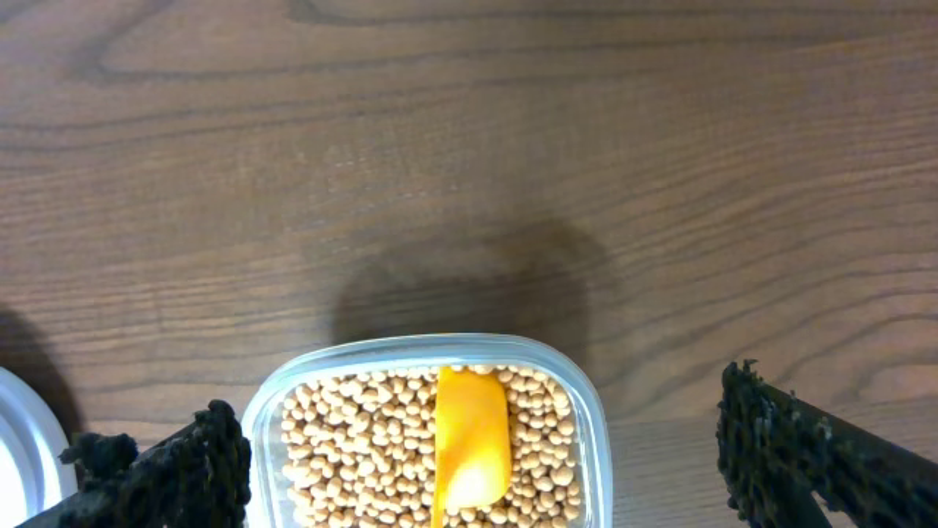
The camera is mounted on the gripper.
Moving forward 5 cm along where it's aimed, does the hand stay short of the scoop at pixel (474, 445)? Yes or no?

Yes.

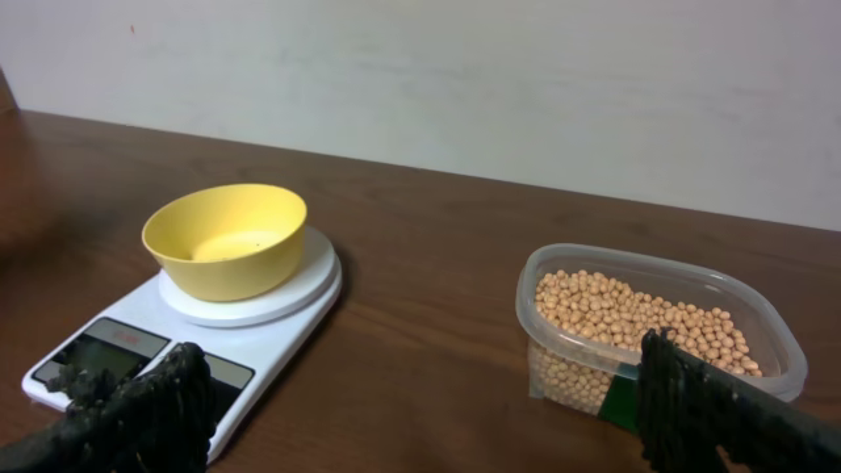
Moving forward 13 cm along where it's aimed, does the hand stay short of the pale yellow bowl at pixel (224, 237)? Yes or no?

Yes.

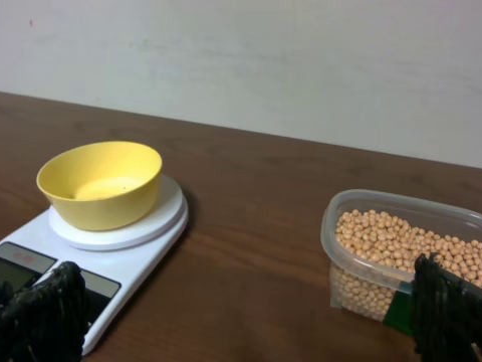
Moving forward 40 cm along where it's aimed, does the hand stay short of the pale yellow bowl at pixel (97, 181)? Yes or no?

No.

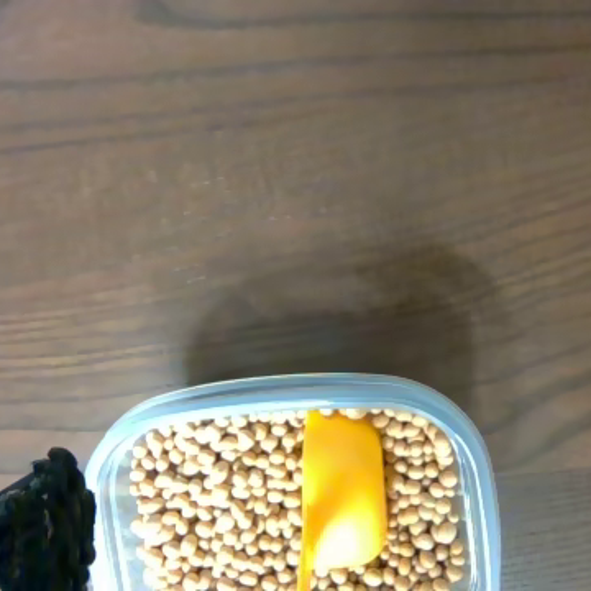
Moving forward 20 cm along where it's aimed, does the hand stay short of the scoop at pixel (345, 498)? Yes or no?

No.

